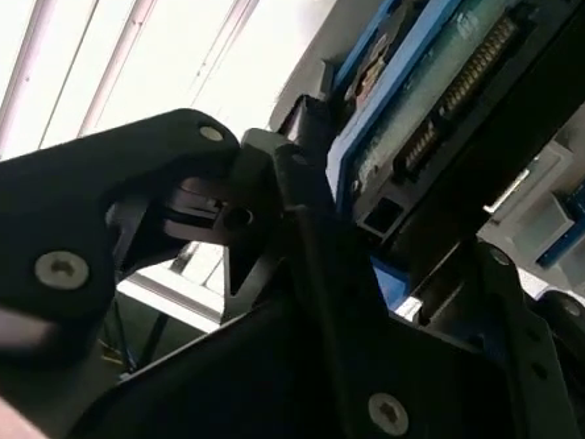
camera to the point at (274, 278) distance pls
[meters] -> The point at (274, 278) sits about 0.096 m away.
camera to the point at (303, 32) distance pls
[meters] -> The point at (303, 32) sits about 0.243 m away.
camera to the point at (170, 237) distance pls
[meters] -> The point at (170, 237) sits about 0.105 m away.
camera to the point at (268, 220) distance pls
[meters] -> The point at (268, 220) sits about 0.111 m away.
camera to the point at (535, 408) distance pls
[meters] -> The point at (535, 408) sits about 0.076 m away.
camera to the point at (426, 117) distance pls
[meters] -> The point at (426, 117) sits about 0.106 m away.
